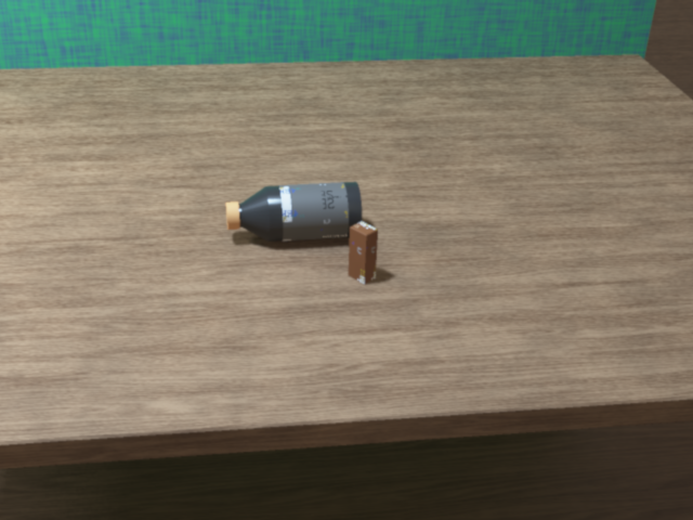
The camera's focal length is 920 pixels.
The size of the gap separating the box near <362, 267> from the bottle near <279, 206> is 47 mm.
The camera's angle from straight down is 58 deg.
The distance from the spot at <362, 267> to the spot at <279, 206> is 116 mm.
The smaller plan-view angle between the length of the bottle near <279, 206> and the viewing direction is 80 deg.
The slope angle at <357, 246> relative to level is 90 deg.
